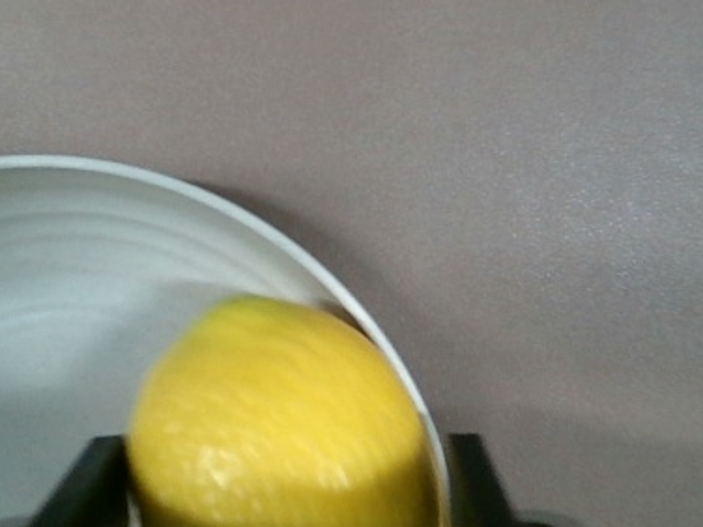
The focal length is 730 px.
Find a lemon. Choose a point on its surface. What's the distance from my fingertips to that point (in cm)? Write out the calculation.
Where the fingertips would meet: at (289, 458), depth: about 16.4 cm
Lemon: at (288, 479), depth: about 12.9 cm
Forward = object depth - fingertip depth = 12.9 - 16.4 = -3.5 cm
Right of the fingertips: about 0.2 cm
Down from the fingertips: about -0.9 cm
Total distance = sqrt(forward^2 + right^2 + down^2) = sqrt((-3.5)^2 + 0.2^2 + (-0.9)^2) = 3.6 cm
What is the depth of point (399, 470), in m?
0.137
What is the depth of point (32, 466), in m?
0.183
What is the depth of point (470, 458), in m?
0.140
